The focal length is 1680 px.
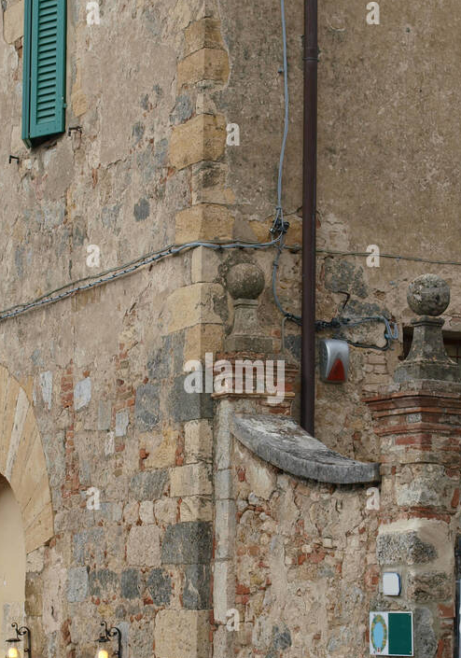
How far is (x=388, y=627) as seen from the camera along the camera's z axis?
8.19 meters

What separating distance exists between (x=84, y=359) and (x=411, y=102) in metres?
2.72

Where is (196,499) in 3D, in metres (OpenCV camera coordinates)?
(-0.20, 0.98, 9.62)

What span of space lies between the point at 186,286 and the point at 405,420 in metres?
2.13

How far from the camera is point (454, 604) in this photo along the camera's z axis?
818 cm

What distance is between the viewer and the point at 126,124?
10801 mm

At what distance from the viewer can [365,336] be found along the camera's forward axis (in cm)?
1011

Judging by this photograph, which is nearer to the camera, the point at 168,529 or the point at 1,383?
the point at 168,529

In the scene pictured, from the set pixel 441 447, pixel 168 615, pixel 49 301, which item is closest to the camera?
pixel 441 447

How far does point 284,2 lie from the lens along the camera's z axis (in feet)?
33.2

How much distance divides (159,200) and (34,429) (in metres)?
2.32

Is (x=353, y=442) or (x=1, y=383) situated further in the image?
(x=1, y=383)

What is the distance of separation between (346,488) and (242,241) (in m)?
1.86

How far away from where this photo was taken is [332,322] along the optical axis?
392 inches

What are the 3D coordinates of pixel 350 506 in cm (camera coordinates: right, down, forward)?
(62, 92, 865)

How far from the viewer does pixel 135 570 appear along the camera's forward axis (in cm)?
1026

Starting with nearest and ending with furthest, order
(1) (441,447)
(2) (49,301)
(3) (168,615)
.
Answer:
(1) (441,447), (3) (168,615), (2) (49,301)

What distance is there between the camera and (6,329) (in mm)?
12366

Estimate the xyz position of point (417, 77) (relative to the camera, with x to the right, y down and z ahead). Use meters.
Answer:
(1.16, -1.56, 10.53)

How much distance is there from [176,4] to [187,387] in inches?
92.7

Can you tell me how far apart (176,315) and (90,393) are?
53.1 inches

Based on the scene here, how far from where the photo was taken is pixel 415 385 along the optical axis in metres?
8.15

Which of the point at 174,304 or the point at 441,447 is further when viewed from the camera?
the point at 174,304
